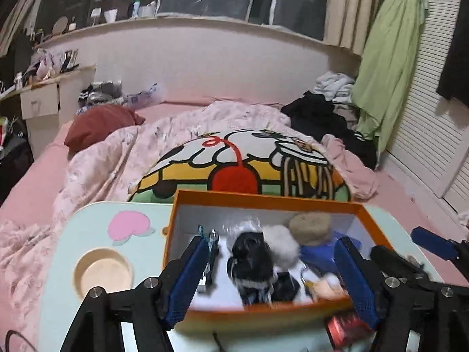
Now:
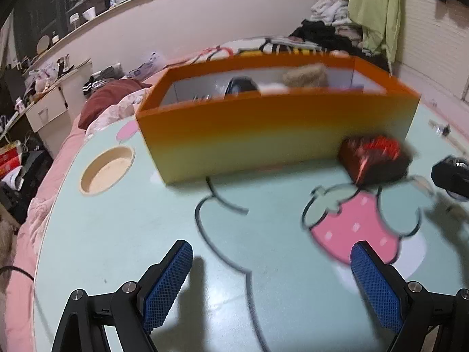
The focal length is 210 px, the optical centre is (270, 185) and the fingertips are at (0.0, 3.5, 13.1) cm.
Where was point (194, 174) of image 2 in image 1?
[202, 329]
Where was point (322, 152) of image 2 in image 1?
[312, 318]
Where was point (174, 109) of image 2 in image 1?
[199, 310]
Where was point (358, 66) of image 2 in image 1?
[360, 214]
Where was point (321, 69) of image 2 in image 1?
[329, 226]
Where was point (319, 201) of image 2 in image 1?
out of view
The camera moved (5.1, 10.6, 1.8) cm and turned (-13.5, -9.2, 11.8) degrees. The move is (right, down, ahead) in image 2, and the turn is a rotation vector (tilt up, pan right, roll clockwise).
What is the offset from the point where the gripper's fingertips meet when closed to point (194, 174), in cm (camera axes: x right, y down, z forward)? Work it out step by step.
Match in image 1: (202, 329)
Lens distortion: too large to triangulate
Estimated depth: about 16.1 cm
Right of the camera: about -6.1 cm
Down from the camera: about -0.8 cm
From the fingertips = (right, down, depth) - fingertips = (-6.1, -0.8, 16.1) - (0.0, 3.5, 13.1) = (-6.1, -4.3, 3.0) cm
Between the fingers? no
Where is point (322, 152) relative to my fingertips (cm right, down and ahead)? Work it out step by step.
Match in image 1: (312, 318)
Lens distortion: too large to triangulate
Estimated depth: about 17.4 cm
Right of the camera: about 4.5 cm
Down from the camera: about -2.8 cm
From the fingertips = (right, down, depth) - fingertips = (4.5, -2.8, 17.4) - (0.0, 3.5, 13.1) = (4.5, -6.3, 4.3) cm
Between the fingers? no
